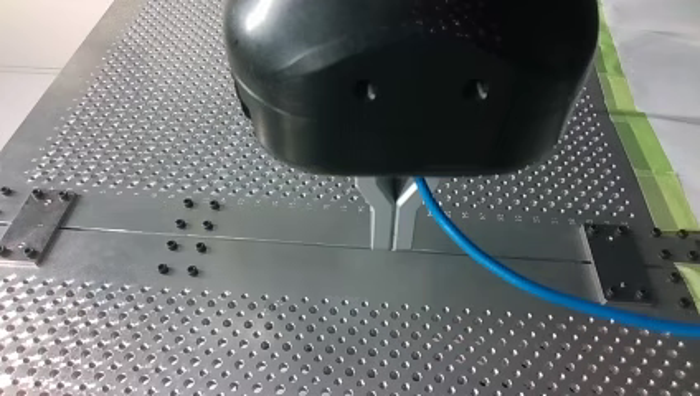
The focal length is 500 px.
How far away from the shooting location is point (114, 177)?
599mm

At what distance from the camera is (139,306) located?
49.1cm

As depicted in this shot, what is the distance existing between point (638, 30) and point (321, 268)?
71.5 centimetres

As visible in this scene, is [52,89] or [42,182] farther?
[52,89]

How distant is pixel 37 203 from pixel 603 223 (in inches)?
25.10

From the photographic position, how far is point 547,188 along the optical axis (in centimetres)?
60.3

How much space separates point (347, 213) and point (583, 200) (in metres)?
0.279

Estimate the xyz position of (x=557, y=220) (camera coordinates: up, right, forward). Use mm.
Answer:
(-8, 229, 572)

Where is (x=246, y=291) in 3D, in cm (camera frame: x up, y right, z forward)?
(-7.8, -10.9, 50.2)

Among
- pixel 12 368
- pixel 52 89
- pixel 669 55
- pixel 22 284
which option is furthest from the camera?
pixel 669 55

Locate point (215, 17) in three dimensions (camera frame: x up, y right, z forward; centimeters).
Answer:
(32.8, -23.4, 84.0)

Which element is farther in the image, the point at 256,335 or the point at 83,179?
the point at 83,179

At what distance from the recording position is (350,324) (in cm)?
48.1

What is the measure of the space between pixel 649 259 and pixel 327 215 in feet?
1.149

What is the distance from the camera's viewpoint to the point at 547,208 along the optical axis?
0.582 m

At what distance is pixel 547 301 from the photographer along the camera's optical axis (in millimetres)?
504

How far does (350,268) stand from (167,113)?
1.153 feet

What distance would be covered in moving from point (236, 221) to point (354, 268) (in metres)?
0.144

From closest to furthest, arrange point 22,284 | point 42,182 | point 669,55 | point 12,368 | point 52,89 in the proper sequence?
point 12,368 < point 22,284 < point 42,182 < point 52,89 < point 669,55

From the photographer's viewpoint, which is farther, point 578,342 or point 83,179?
point 83,179

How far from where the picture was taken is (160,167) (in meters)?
0.612

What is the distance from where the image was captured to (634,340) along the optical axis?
0.479m

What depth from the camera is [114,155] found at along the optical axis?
0.623m
